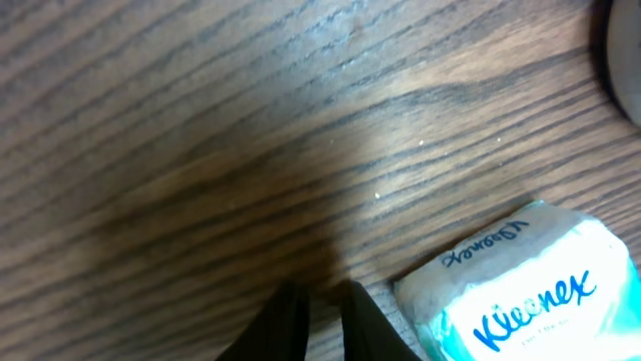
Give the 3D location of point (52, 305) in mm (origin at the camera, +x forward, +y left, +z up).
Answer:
(92, 77, -36)

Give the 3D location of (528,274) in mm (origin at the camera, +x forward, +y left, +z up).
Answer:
(80, -51, -23)

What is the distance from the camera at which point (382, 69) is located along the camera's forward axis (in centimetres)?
8.9

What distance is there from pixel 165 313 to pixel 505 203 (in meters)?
0.107

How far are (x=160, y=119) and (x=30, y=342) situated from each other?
7.6cm

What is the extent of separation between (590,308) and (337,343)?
68 millimetres

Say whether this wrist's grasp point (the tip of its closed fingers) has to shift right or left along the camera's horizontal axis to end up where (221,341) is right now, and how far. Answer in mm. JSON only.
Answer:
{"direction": "left", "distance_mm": 29}

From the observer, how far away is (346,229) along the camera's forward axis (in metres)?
0.095

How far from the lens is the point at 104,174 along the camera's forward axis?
88 mm

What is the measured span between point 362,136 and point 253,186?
3.3cm

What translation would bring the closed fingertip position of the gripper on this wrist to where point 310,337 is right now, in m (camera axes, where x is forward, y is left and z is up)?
(0.005, 0.002, -0.014)

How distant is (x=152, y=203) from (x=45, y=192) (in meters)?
0.028

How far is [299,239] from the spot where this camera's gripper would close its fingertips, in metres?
0.018

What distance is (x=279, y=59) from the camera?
0.087 metres

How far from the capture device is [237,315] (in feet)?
0.319

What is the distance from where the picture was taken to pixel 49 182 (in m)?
0.087

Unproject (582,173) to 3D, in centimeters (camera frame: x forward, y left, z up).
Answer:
(9.9, -8.0, 0.2)

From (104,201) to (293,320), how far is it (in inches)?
2.41

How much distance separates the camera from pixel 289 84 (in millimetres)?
88

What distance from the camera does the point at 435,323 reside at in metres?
0.080

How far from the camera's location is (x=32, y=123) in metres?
0.085
